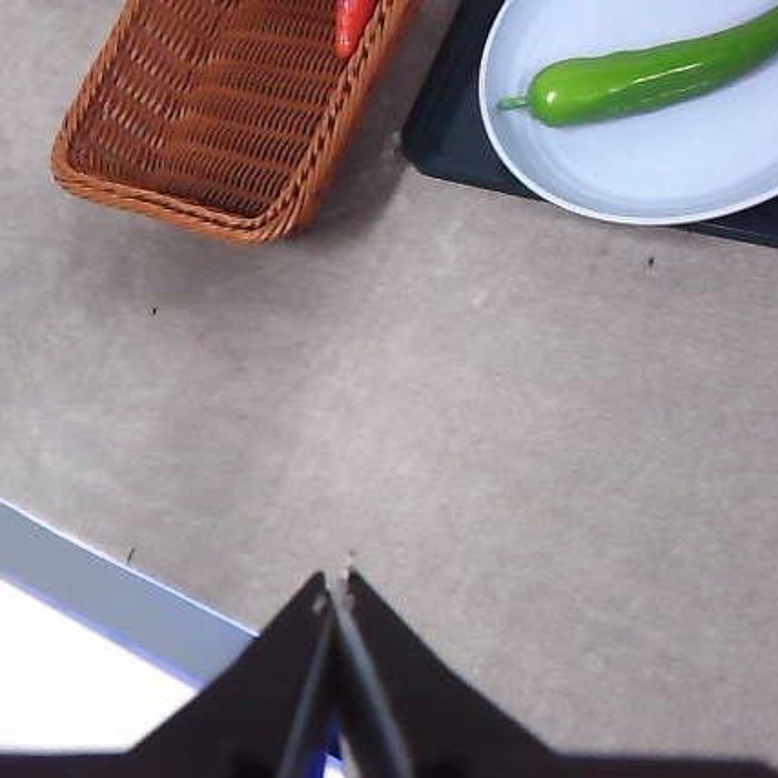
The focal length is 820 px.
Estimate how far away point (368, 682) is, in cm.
9.5
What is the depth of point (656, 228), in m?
0.42
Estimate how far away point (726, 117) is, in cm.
41.4
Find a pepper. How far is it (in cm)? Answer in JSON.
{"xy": [664, 73], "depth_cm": 40.5}
